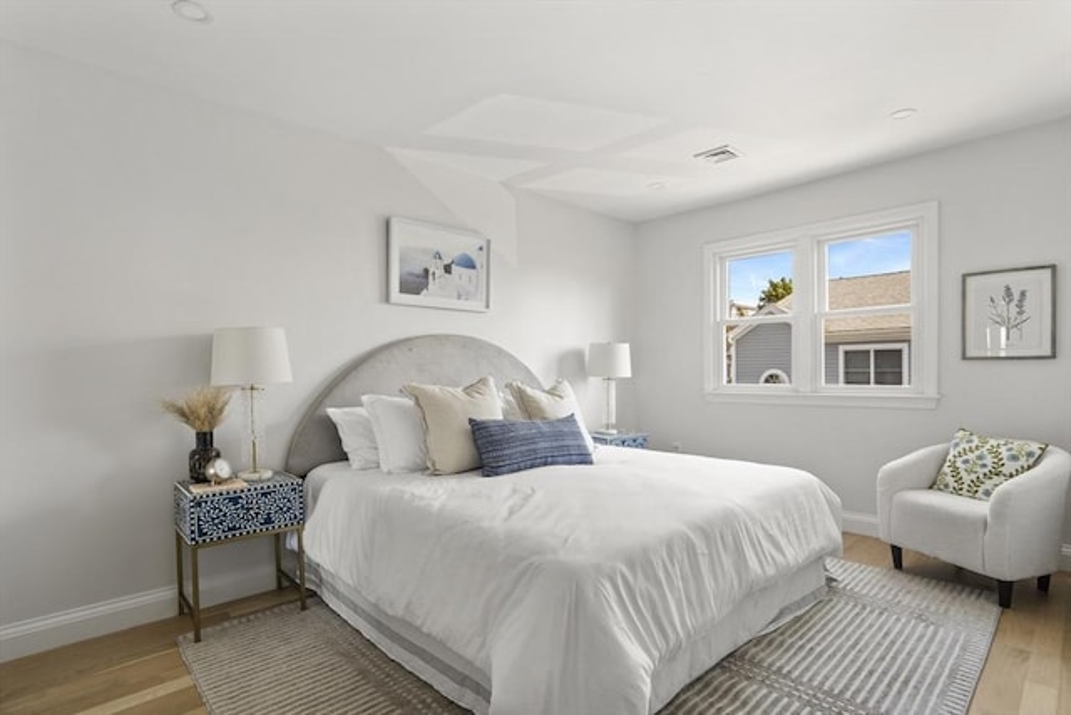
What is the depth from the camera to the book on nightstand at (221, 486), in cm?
262.3
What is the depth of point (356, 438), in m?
3.11
